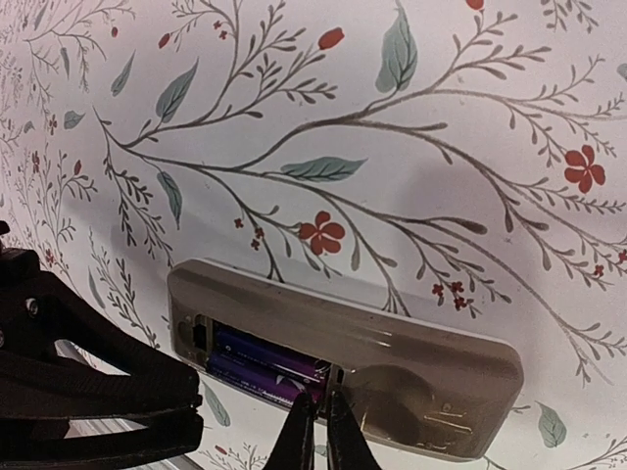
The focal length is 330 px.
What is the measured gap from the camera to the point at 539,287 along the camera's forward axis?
8.7 cm

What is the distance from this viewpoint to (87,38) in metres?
0.151

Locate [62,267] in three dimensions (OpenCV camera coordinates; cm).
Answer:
(-18.7, 2.6, 19.8)

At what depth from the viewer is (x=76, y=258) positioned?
18.5cm

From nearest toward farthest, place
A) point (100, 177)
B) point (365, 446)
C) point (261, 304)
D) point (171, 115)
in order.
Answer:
point (365, 446) < point (261, 304) < point (171, 115) < point (100, 177)

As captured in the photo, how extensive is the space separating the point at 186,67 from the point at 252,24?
0.035 meters

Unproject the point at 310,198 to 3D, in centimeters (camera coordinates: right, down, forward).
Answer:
(-0.2, -1.2, 11.2)

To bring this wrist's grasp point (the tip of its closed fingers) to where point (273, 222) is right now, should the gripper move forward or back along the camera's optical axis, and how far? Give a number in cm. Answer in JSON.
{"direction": "forward", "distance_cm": 2.6}

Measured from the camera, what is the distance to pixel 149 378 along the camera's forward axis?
8.7 cm

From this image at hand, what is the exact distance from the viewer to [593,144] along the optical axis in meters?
0.073

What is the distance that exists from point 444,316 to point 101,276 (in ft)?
0.614

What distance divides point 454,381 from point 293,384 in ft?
0.166

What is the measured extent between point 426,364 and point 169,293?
0.094 metres

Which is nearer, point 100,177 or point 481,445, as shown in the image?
point 481,445

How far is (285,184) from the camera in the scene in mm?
115

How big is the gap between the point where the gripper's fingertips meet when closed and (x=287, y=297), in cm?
3.6

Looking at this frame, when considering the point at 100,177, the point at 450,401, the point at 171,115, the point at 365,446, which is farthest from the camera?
the point at 100,177

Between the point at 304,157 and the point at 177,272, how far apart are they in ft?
0.209

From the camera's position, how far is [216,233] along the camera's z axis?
5.14 inches

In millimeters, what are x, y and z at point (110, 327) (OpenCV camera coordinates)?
(-71, 33, 98)

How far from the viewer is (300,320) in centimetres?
9.9

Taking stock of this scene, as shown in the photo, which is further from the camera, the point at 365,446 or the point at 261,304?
the point at 261,304

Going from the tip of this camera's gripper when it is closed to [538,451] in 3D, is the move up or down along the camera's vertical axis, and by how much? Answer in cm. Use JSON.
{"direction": "down", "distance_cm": 3.5}

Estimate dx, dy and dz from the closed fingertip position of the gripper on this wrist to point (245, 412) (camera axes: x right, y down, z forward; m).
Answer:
(-0.035, 0.036, 0.052)

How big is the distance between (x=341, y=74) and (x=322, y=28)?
0.062ft

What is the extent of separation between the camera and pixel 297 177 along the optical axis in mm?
112

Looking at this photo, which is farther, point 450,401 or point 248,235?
point 248,235
